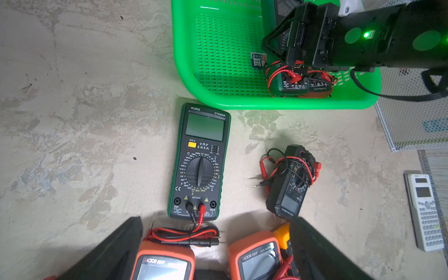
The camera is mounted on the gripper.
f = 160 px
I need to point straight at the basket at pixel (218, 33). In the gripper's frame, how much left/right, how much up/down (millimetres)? 1 millimeter right and 118 millimeters up
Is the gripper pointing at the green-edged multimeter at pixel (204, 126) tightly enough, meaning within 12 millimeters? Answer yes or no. no
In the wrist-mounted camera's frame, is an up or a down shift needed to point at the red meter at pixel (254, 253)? down
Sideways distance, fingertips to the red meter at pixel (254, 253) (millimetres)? 52 millimeters right
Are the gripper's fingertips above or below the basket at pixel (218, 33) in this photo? below
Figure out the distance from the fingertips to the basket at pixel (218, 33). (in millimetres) about 329 millimeters
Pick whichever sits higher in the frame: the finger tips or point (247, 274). the finger tips
